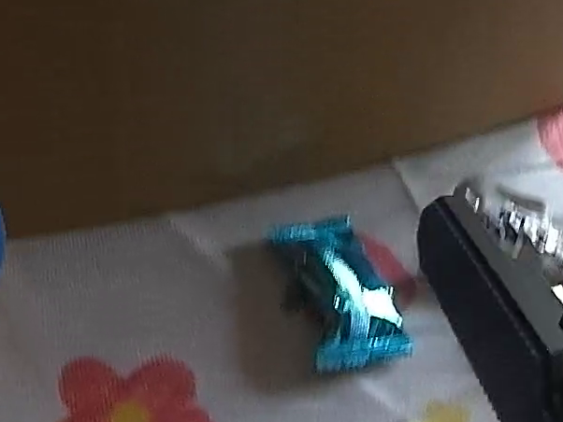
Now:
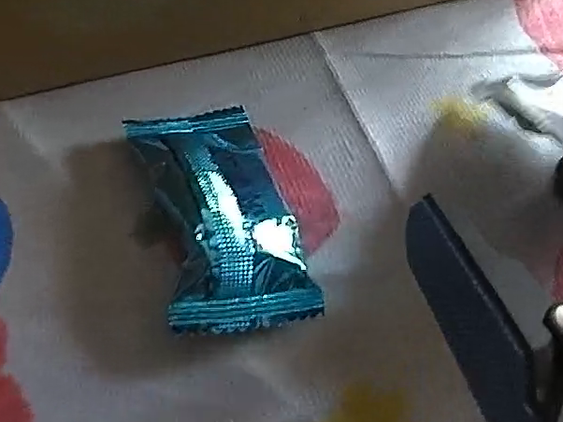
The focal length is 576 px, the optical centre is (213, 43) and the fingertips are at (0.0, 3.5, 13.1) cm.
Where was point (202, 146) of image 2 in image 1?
[327, 244]
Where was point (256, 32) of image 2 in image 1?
[351, 163]
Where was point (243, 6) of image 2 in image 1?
[349, 145]
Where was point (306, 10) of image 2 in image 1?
[387, 146]
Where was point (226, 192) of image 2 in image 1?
[349, 275]
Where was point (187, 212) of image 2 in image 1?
[325, 290]
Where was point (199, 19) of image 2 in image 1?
[319, 155]
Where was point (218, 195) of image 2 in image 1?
[342, 277]
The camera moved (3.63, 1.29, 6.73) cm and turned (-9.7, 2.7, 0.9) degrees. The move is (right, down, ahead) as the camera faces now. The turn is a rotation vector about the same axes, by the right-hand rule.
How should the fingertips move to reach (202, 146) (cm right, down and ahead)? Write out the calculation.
Match in image 1: (327, 244)
Lens distortion: too large to triangulate
Estimated depth ≈ 14.9 cm
Right of the camera = (x - centre x) × depth / focal length = (202 - 213) × 14.9 / 576 = -0.3 cm
Down from the camera = (y - centre y) × depth / focal length = (146 - 43) × 14.9 / 576 = 2.7 cm
From the fingertips = (right, down, depth) - fingertips = (-0.3, 2.7, 14.9) - (0.0, 3.5, 13.1) = (-0.3, -0.8, 1.8) cm
Would closing now pinch that exact spot? no
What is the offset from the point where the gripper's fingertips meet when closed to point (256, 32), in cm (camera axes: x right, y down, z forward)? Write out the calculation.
Match in image 1: (351, 163)
Lens distortion: too large to triangulate
Estimated depth ≈ 18.2 cm
Right of the camera = (x - centre x) × depth / focal length = (256 - 213) × 18.2 / 576 = 1.4 cm
Down from the camera = (y - centre y) × depth / focal length = (32 - 43) × 18.2 / 576 = -0.3 cm
From the fingertips = (right, down, depth) - fingertips = (1.4, -0.3, 18.2) - (0.0, 3.5, 13.1) = (1.4, -3.8, 5.1) cm
Would closing now pinch that exact spot? no
